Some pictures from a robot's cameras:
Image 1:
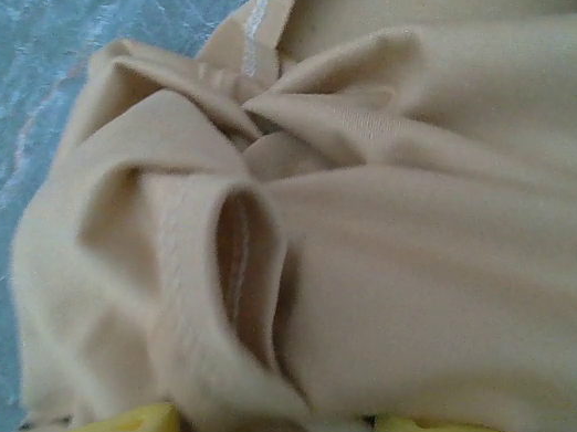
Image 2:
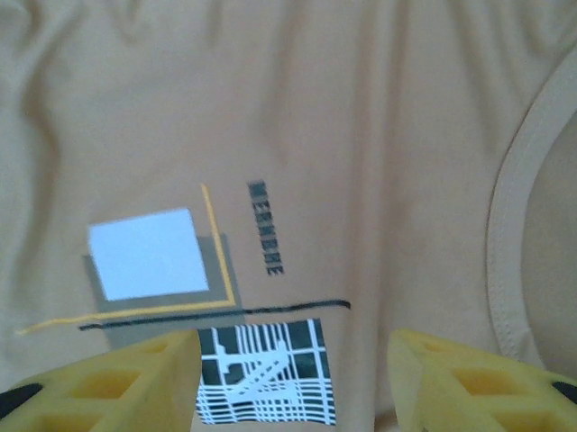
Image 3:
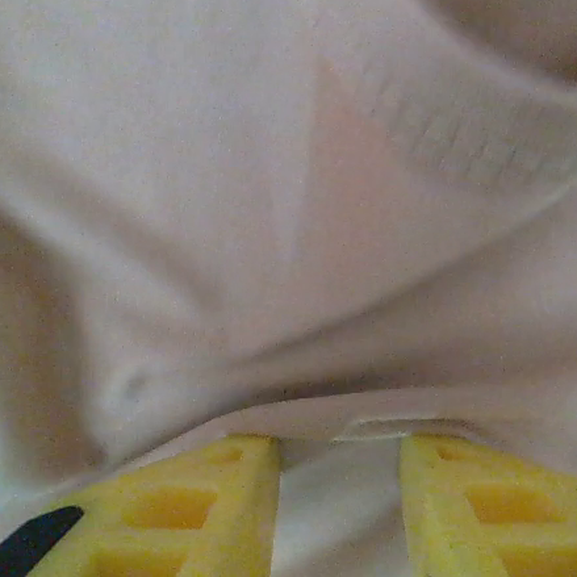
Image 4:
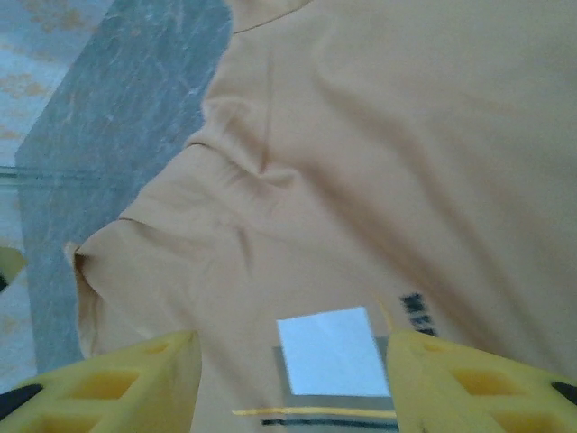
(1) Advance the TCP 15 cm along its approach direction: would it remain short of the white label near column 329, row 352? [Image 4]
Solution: No.
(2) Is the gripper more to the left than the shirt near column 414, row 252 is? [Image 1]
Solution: Yes.
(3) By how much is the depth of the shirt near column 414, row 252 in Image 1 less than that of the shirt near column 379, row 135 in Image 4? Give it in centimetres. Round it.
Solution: 8 cm.
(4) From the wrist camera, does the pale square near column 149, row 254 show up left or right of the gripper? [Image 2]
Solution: Left.
